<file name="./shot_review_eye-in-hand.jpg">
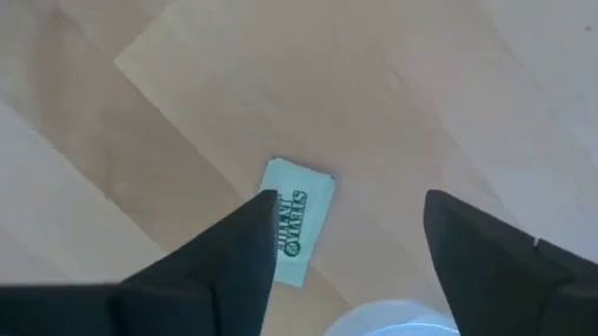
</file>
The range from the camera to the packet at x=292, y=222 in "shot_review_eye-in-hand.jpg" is 7.4 inches.
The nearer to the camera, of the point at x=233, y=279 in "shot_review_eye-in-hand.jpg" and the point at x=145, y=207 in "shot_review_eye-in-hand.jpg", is the point at x=233, y=279 in "shot_review_eye-in-hand.jpg".
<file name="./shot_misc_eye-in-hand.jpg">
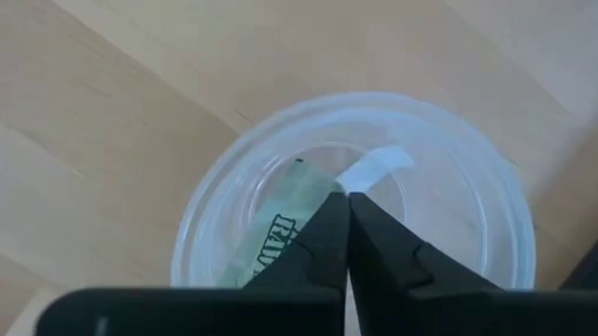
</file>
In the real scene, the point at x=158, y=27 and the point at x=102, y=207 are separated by 2.9 inches, point to point.
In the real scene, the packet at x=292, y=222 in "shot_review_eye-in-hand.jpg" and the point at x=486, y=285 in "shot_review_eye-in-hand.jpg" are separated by 4.9 inches, point to point.
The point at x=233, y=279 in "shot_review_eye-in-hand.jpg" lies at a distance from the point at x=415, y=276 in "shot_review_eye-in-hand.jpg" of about 5.9 inches.
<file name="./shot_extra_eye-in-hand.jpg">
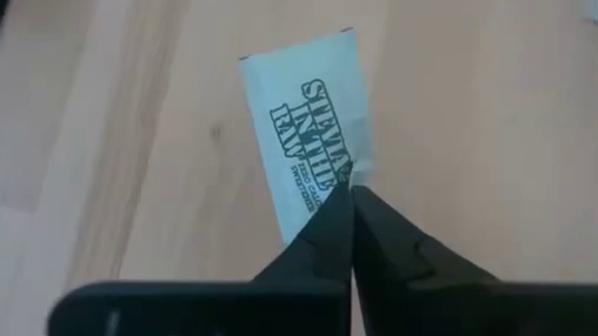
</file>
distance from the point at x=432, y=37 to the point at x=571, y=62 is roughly 2.5 inches
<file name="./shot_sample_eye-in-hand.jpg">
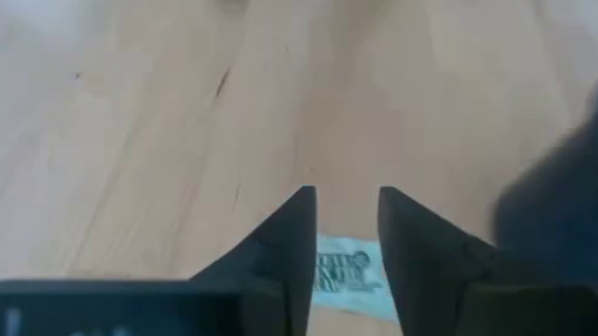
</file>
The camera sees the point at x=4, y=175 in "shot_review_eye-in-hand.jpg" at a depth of 7.0 inches.
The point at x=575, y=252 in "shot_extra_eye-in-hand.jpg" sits 6.2 inches from the camera.
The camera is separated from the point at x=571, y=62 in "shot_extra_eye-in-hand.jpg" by 6.5 inches.
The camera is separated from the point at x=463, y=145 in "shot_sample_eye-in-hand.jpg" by 9.3 inches.
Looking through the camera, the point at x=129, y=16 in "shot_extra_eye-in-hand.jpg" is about 7.2 inches away.
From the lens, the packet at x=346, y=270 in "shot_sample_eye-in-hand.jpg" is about 7.5 inches away.
